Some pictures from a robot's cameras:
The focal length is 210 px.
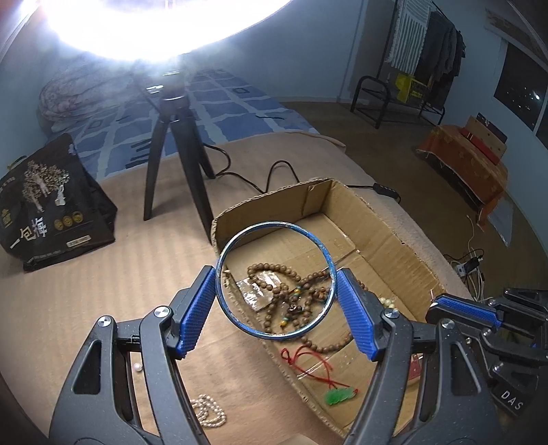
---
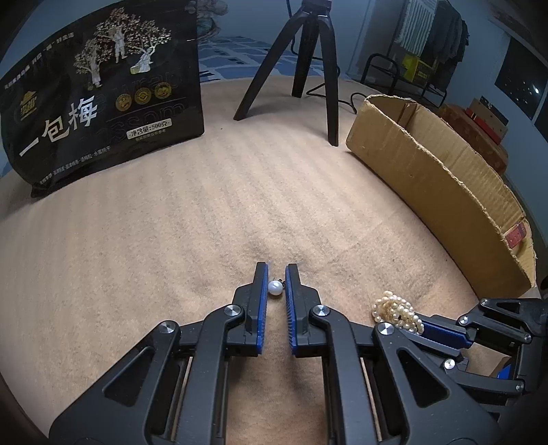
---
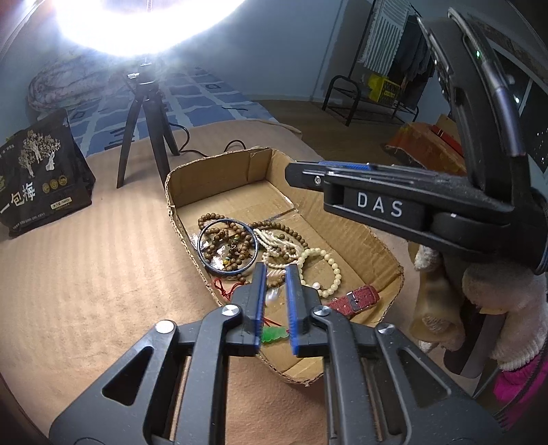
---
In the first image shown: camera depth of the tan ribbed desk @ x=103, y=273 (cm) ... 19.7
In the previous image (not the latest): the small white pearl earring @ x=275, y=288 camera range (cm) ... 11.5
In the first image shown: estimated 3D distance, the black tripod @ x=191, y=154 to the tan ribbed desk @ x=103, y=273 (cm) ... 19.2
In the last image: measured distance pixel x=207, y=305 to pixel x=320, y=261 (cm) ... 14.5
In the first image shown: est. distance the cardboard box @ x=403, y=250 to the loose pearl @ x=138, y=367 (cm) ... 31.2
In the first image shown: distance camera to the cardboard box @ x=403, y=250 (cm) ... 20.3
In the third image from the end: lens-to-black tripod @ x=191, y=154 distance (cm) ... 19.9
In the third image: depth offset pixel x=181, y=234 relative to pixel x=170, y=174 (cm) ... -4.7
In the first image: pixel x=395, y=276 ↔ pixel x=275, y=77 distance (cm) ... 164.5
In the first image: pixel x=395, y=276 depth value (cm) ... 21.8
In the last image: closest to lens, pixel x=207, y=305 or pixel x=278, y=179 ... pixel x=207, y=305
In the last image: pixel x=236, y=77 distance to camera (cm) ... 138.5
